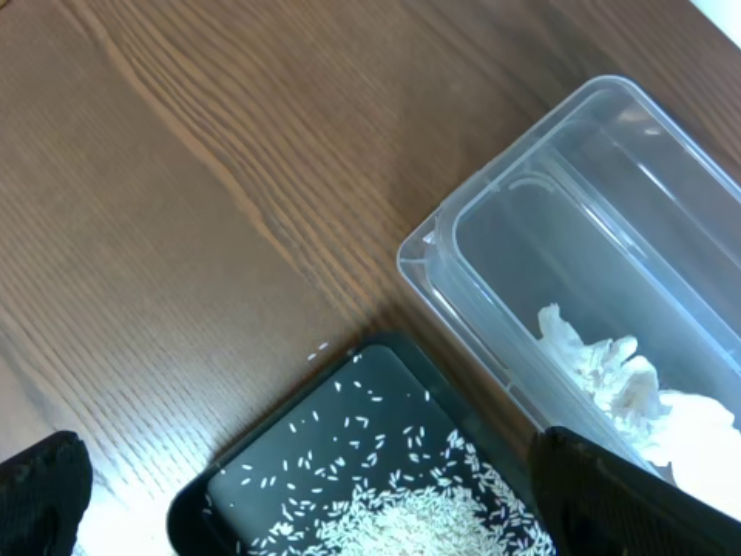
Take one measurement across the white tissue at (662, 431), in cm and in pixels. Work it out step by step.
True size ≈ 4.9 cm
Endpoints: (643, 454), (694, 395)
Apparent size = √((694 - 643)² + (454 - 395)²) = 78 px
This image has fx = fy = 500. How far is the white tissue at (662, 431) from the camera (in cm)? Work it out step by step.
Distance = focal length · true size / apparent size = 500 · 4.9 / 78 = 31.4 cm
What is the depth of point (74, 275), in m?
0.356
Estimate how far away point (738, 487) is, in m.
0.297
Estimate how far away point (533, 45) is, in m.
0.373
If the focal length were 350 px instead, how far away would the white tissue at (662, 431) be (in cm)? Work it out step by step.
Distance = focal length · true size / apparent size = 350 · 4.9 / 78 = 22.0 cm
